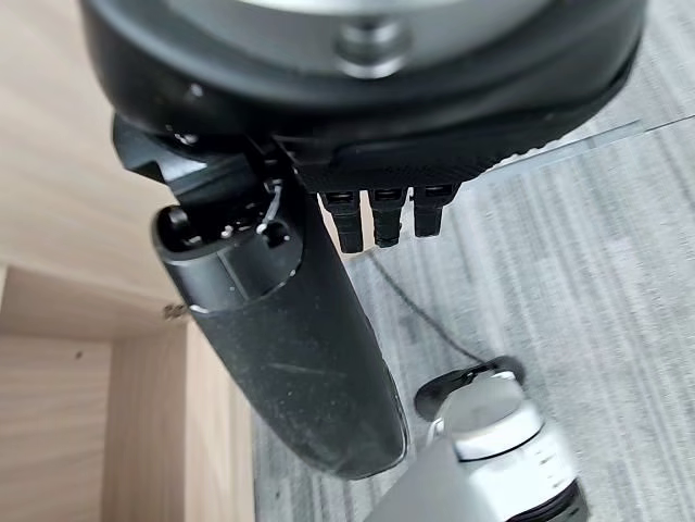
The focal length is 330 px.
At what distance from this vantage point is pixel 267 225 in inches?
2.78

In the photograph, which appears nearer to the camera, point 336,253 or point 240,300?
point 240,300

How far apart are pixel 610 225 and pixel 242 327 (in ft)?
2.22

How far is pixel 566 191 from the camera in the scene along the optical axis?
59.3 centimetres

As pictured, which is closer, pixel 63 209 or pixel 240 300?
pixel 240 300

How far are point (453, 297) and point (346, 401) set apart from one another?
1.859 ft

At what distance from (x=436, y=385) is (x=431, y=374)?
27 millimetres

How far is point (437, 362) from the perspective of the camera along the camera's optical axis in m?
0.60

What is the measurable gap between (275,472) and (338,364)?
68.2 cm

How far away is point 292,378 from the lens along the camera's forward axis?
0.08m

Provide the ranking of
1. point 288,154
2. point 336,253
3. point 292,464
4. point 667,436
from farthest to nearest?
point 292,464, point 667,436, point 336,253, point 288,154

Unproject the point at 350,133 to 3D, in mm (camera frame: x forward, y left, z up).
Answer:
(54, -1, 23)

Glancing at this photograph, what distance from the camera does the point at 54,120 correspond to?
251 mm

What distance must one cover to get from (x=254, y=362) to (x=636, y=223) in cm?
68.8

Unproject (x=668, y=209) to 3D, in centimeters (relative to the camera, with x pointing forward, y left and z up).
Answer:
(52.4, -51.9, 10.2)

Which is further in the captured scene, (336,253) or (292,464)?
(292,464)

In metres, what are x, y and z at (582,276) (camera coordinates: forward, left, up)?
(0.557, -0.402, -0.007)

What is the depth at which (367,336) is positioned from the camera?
97 millimetres

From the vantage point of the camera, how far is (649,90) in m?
0.57

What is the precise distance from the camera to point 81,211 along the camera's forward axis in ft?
1.09

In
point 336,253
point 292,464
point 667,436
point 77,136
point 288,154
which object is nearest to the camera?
point 288,154

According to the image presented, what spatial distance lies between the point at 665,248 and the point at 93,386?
1.08m

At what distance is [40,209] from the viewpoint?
31.6 cm
